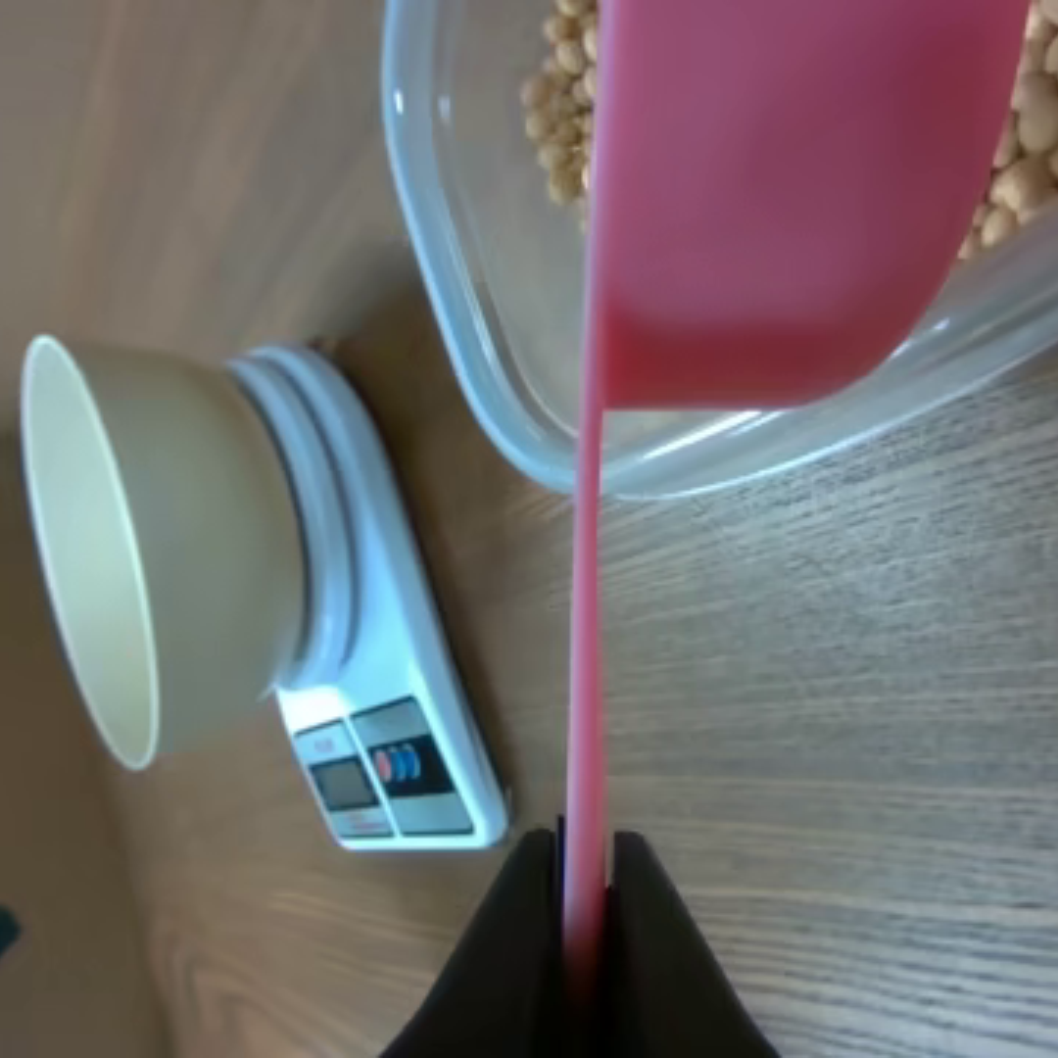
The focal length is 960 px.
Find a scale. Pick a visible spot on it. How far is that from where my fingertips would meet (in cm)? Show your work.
Where the fingertips would meet: at (584, 877), depth ≈ 9.5 cm
Scale: at (371, 703), depth ≈ 37.8 cm
Ahead = object depth - fingertip depth = 37.8 - 9.5 = 28.3 cm
Right of the fingertips ≈ -8.5 cm
Down from the fingertips ≈ 3.5 cm
Distance = √(ahead² + right² + down²) = √(28.3² + (-8.5)² + 3.5²) = 29.8 cm
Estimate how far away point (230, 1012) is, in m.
0.768
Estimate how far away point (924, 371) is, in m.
0.119
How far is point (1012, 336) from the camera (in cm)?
11.0
